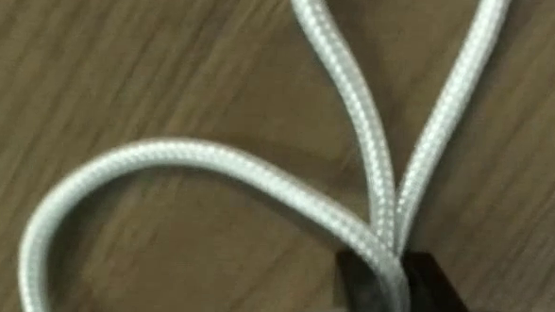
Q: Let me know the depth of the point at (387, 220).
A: It's about 16 centimeters away.
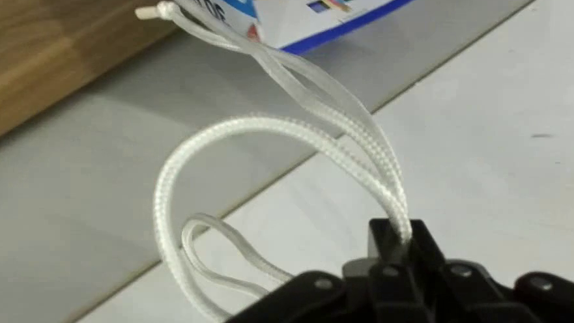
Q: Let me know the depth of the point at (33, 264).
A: It's about 42 centimeters away.
